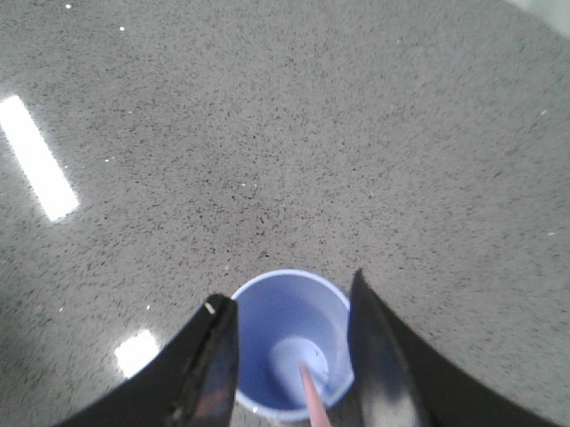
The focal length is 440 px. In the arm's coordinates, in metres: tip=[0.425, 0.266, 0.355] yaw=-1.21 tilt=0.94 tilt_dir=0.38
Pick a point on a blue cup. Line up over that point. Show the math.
Blue cup: at (294, 311)
Going straight down, the gripper lands at: (298, 403)
Gap right in the image ≈ -0.002 m
Gap up in the image ≈ 0.065 m
Image right, in the arm's axes = (cos(yaw), sin(yaw)) = (cos(-1.21), sin(-1.21)) = (0.353, -0.936)
Image up, in the arm's axes = (-sin(yaw), cos(yaw)) = (0.936, 0.353)
Move = gap right × image right + gap up × image up = -0.002 × (0.353, -0.936) + 0.065 × (0.936, 0.353) = (0.060, 0.025) m
Goal = tip + move = (0.425, 0.266) + (0.060, 0.025) = (0.485, 0.291) m
Length of the move = √(0.060² + 0.025²) = 0.065 m
Lined up to begin with (within 0.02 m)? 0.065 ≥ 0.02, so no
